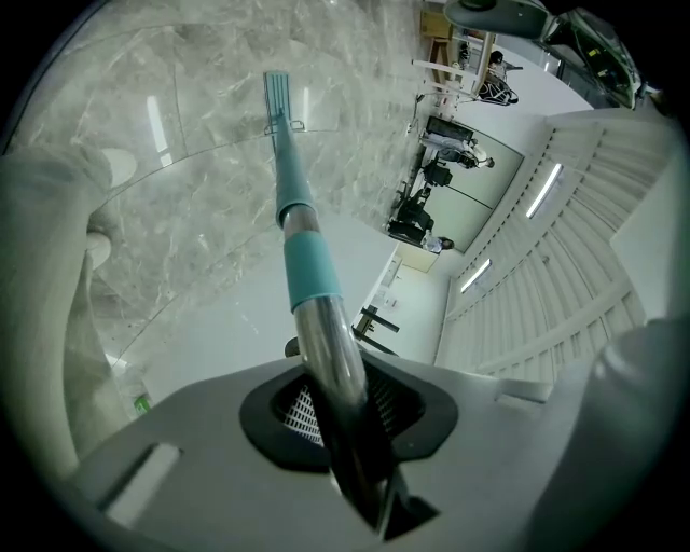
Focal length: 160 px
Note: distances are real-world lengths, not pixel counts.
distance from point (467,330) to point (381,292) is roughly 2.54 meters
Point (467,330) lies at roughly 3.29 meters from the camera.
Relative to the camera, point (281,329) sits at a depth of 0.62 meters.
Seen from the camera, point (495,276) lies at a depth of 3.02 meters.
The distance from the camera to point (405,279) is 5.23 meters.
